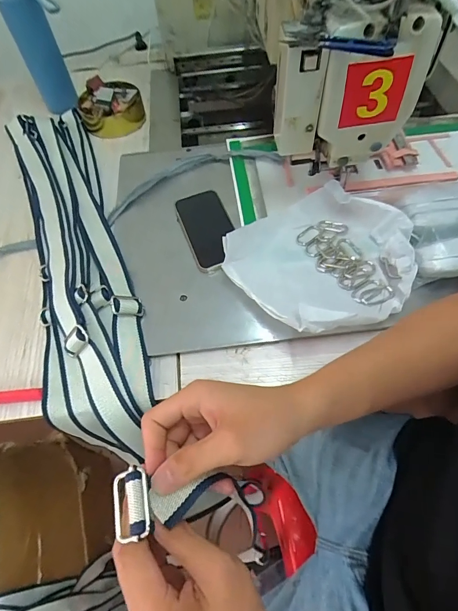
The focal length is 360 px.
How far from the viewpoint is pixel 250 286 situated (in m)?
0.46

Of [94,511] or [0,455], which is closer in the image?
[0,455]

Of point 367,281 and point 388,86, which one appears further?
point 367,281

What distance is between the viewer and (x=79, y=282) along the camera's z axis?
0.47m

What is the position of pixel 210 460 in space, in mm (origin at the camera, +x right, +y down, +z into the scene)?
(-14, 116, 266)

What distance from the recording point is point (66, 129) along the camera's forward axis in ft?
2.22

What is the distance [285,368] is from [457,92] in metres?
0.67

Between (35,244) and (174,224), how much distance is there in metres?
0.22

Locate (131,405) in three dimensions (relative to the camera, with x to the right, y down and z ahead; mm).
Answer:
(-116, 120, 427)

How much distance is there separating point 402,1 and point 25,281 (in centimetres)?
56.7

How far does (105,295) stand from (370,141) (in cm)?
38.9

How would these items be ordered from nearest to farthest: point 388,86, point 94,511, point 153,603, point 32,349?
point 153,603
point 388,86
point 32,349
point 94,511

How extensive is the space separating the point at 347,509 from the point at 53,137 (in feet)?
2.45

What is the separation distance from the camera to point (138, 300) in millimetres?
478

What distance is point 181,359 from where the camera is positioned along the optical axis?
45.6 cm

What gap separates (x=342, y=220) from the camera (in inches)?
20.57

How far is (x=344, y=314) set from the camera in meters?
0.42

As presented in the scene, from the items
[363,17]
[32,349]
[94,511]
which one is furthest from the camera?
[94,511]

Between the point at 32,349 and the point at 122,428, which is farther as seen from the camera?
the point at 32,349

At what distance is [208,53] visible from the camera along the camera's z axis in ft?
2.15

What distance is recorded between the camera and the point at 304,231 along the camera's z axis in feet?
1.74

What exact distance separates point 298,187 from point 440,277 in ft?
0.82

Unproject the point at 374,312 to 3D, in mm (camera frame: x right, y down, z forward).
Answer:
(185, 9, 455)
